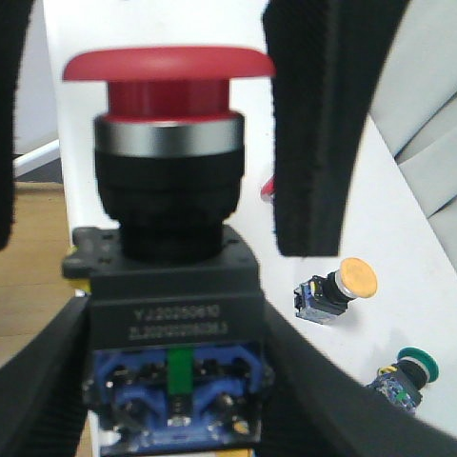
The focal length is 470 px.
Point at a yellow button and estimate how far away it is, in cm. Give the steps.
Pixel: (357, 276)
Edge pixels: (340, 277), (376, 277)
Size in the image = 376 − 340 = 36 px
Actual size ≈ 3.4 cm
Depth = focal length × actual size / size in the image = 470 × 3.4 / 36 = 44.4 cm
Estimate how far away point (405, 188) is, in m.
0.645
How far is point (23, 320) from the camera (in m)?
1.107
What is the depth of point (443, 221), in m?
0.611
